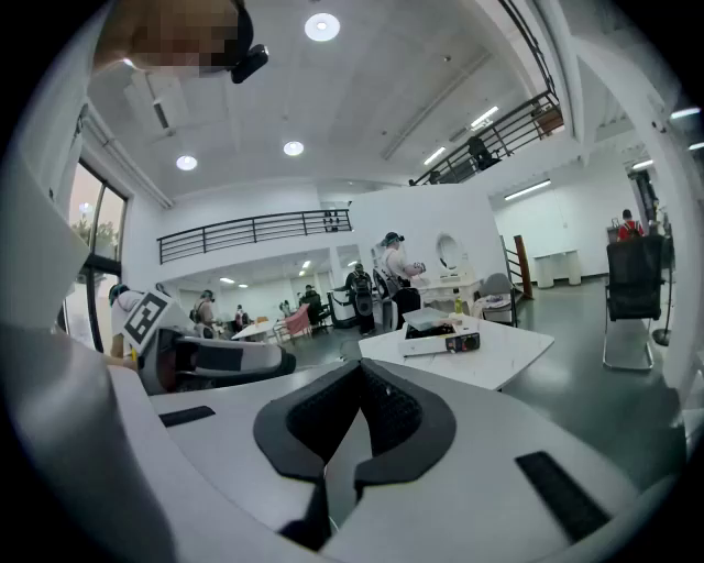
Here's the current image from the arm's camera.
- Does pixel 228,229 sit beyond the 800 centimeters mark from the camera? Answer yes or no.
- No
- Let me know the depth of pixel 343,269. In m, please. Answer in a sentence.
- Pixel 343,269 sits 5.395 meters from the camera.
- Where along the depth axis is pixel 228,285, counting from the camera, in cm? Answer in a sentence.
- Measured from the camera, pixel 228,285 is 455.8 centimeters away.
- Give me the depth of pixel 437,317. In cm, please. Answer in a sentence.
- The range from the camera to pixel 437,317 is 71.9 centimeters.
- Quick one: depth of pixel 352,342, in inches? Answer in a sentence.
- Measured from the camera, pixel 352,342 is 124.5 inches away.
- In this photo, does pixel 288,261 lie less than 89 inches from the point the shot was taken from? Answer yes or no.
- No
